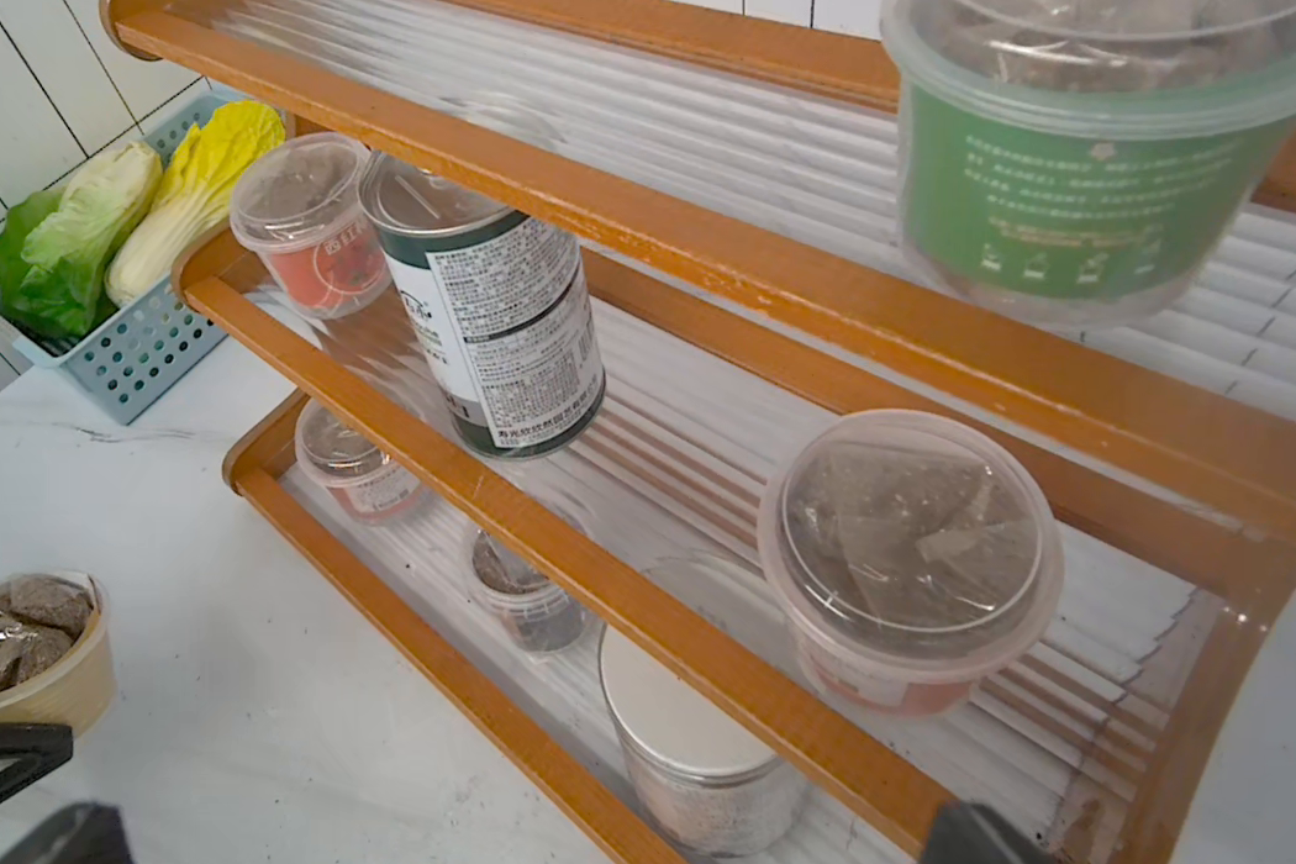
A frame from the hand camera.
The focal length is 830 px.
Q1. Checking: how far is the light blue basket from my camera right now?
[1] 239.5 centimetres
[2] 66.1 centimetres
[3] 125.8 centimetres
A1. [2]

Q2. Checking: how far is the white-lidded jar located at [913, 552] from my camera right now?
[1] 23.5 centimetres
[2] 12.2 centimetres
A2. [1]

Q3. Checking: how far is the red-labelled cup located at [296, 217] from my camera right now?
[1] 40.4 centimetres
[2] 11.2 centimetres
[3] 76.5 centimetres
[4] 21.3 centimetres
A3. [1]

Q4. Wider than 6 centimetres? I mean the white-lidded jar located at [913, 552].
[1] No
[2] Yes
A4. [2]

